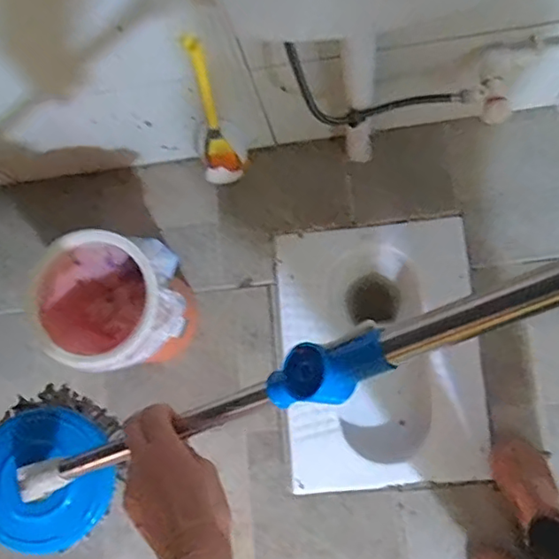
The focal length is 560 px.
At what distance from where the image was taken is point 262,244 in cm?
120.0

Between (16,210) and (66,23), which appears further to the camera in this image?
(16,210)

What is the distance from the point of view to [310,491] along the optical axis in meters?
1.079

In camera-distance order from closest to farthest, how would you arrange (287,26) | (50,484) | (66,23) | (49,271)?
(50,484)
(287,26)
(66,23)
(49,271)

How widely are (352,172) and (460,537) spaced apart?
756mm

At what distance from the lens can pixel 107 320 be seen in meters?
1.115

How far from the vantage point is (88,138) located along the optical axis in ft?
3.709

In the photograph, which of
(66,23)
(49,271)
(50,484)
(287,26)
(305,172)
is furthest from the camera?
(305,172)

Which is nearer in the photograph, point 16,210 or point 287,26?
point 287,26

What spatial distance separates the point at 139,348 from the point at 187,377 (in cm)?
27.1

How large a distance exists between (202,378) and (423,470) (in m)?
0.499

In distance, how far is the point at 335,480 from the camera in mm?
1077

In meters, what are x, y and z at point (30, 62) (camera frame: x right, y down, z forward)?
(-0.389, -0.340, 0.910)

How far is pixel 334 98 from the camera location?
106.5cm

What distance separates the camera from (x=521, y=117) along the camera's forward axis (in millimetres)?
1146

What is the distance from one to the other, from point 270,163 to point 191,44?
1.270 ft

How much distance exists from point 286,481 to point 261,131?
2.297ft

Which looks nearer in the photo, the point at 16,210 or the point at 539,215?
the point at 539,215

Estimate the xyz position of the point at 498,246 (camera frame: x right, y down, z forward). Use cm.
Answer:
(44.7, -6.7, 111.4)

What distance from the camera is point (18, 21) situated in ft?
2.712

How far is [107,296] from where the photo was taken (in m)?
1.099

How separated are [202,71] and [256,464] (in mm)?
731

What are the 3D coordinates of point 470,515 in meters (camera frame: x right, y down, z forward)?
(0.360, 0.446, 1.022)
